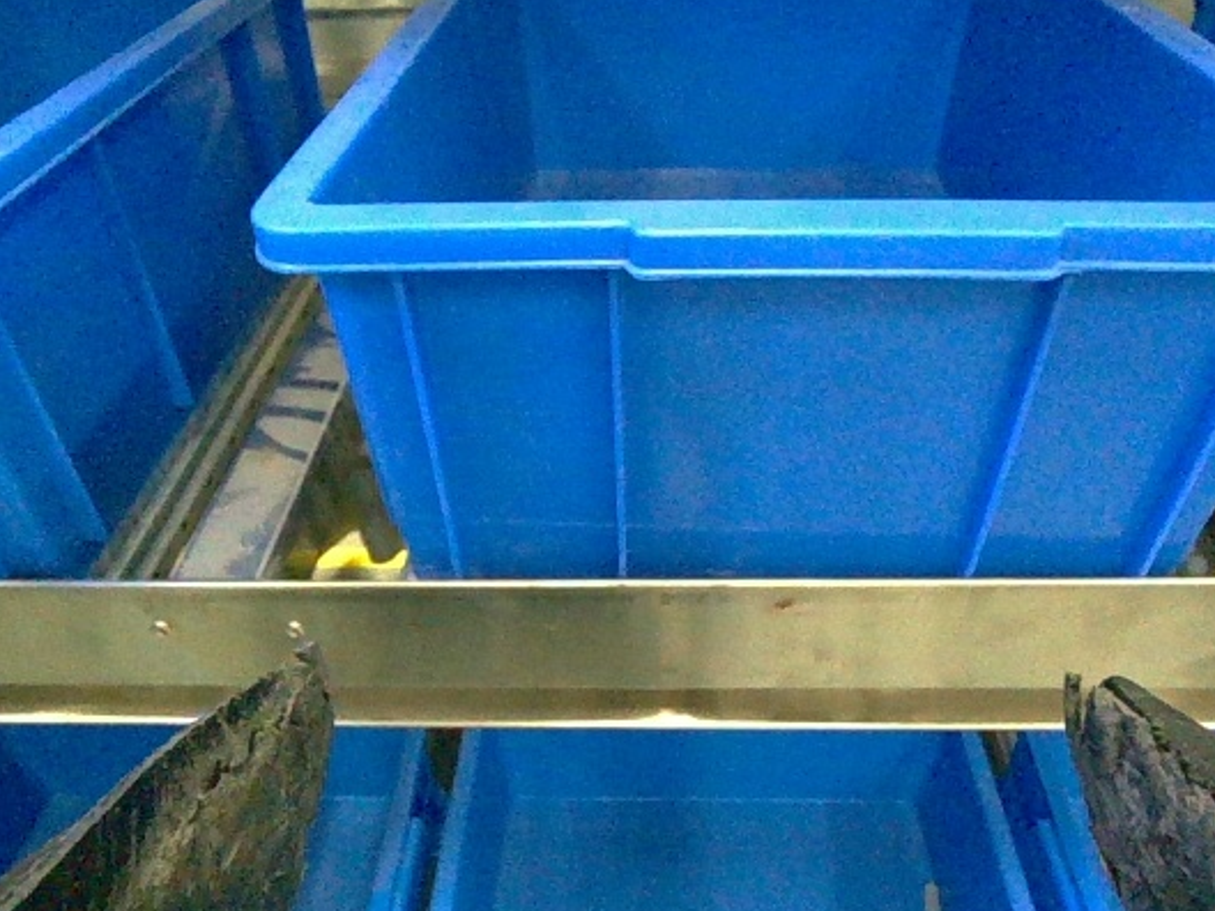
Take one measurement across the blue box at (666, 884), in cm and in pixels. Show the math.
Real span ≈ 43.8 cm
Edges: (436, 884), (1025, 884)
Span in pixels = 1025 - 436 = 589 px
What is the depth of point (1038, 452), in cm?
32.3
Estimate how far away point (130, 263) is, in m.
0.427
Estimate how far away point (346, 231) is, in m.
0.264
